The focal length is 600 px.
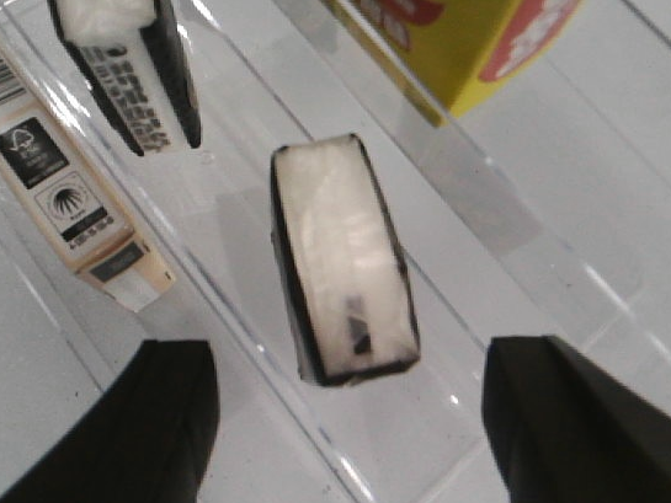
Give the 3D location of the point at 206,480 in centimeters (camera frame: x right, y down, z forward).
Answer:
(-5.4, 9.5, 25.9)

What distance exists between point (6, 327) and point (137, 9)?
17.7 centimetres

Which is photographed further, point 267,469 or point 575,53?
point 575,53

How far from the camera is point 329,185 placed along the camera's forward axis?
136 millimetres

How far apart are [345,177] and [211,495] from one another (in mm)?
177

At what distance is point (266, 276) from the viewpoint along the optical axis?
0.281 m

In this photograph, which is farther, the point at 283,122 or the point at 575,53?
the point at 575,53

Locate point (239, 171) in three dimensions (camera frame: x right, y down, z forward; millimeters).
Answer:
(-46, -39, 291)

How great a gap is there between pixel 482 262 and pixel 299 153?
17.8 cm

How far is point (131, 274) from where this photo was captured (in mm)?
219

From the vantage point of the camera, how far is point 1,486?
251 millimetres

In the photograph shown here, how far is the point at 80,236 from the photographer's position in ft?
0.623

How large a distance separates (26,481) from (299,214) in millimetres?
74

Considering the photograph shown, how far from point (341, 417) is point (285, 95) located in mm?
159

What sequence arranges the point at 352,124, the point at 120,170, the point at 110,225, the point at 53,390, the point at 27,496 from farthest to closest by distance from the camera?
the point at 352,124 → the point at 120,170 → the point at 53,390 → the point at 110,225 → the point at 27,496

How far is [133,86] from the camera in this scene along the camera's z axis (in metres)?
0.167

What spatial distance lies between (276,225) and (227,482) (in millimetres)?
162

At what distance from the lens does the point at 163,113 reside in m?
0.186

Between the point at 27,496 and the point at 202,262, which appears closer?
the point at 27,496

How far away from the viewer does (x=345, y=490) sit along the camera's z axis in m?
0.264

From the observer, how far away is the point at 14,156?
19.3 cm

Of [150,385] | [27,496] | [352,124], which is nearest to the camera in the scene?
[27,496]

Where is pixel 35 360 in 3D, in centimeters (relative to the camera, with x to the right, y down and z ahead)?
(-12.8, 4.6, 26.3)
